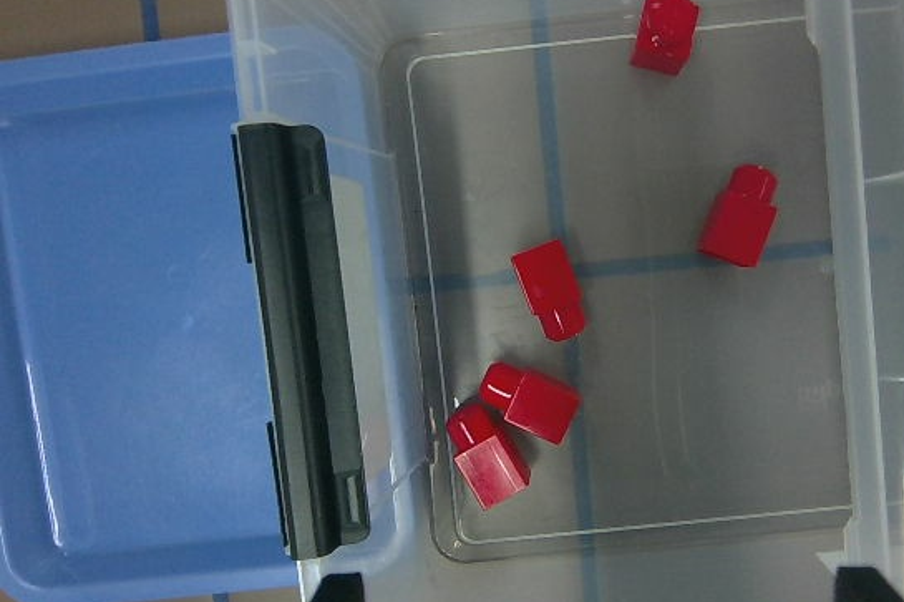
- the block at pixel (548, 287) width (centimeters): 3.3
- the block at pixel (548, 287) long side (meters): 0.058
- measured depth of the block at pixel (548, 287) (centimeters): 44.3
